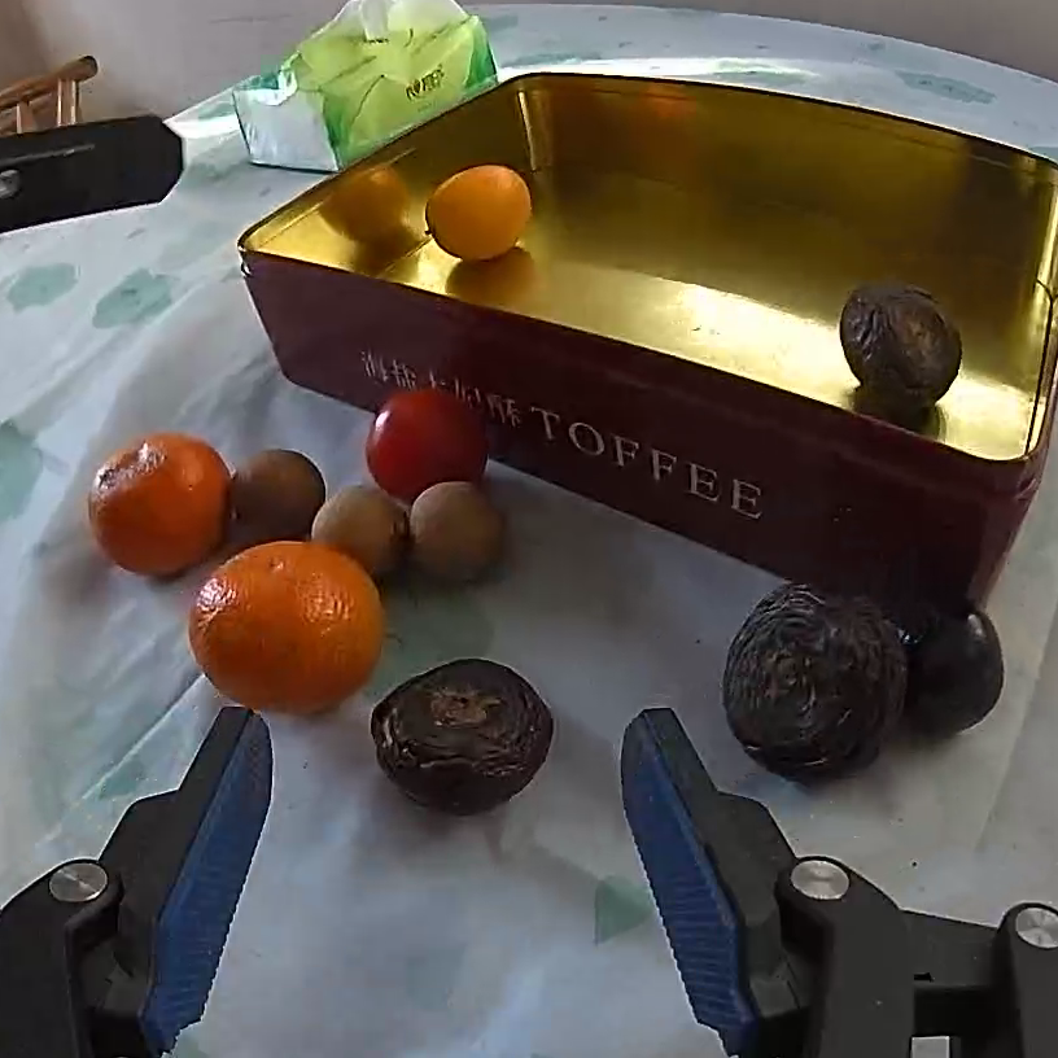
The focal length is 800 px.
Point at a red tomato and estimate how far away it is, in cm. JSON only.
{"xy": [429, 432], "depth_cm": 19.7}
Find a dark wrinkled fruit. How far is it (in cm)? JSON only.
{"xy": [464, 730], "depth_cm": 14.1}
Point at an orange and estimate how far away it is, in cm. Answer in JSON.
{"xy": [285, 625], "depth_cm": 15.8}
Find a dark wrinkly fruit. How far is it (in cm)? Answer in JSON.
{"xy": [904, 350], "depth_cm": 18.8}
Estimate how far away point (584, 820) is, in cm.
14.5
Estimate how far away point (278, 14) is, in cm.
113.3
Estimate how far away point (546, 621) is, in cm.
18.0
